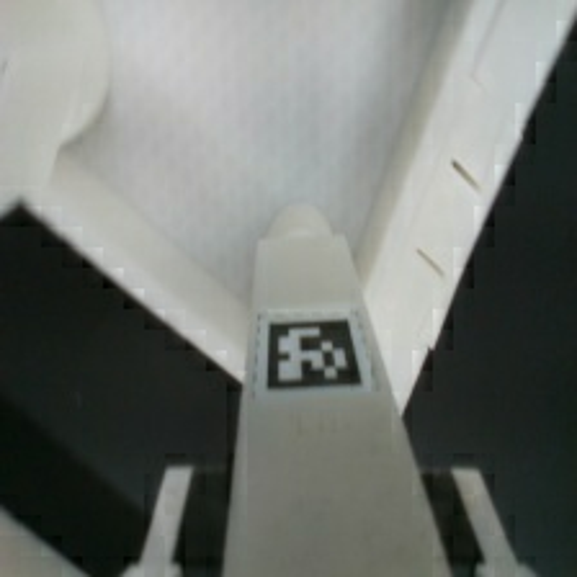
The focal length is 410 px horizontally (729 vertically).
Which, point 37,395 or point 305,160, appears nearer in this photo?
point 305,160

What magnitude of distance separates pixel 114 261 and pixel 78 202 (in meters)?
0.020

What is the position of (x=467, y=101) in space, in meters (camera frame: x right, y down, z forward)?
(0.057, -0.033, 0.133)

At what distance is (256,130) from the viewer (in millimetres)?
164

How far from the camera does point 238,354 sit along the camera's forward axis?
0.155 m

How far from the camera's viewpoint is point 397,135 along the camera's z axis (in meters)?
0.160

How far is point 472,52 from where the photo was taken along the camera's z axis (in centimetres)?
13.2

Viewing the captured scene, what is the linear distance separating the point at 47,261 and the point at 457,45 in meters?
0.174

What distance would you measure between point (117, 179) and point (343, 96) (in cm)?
9.6

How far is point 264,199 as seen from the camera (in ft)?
0.555

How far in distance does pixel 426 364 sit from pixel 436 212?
0.188 feet

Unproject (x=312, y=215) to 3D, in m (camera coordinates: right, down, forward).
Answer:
(0.008, -0.016, 0.165)

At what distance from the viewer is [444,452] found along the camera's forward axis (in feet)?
0.630

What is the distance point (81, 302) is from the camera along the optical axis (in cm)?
18.6

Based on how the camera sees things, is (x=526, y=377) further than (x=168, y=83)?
Yes

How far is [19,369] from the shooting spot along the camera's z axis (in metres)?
0.193

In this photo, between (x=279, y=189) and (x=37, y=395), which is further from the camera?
(x=37, y=395)

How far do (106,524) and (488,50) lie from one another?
0.679 ft

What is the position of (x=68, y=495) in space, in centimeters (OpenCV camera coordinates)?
(-11.3, 6.0, 20.5)

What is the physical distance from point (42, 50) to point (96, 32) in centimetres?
3.1

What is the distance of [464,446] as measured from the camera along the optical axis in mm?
191
